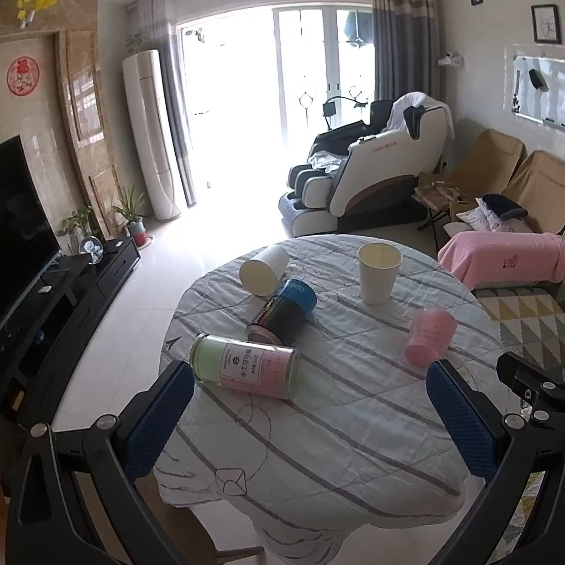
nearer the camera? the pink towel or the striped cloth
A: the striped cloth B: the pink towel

A: the striped cloth

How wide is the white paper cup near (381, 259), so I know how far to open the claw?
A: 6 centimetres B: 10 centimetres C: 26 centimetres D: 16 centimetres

A: 6 centimetres

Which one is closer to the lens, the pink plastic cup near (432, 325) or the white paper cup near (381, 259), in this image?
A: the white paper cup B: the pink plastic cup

B: the pink plastic cup

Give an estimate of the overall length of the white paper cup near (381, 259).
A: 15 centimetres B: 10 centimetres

B: 10 centimetres

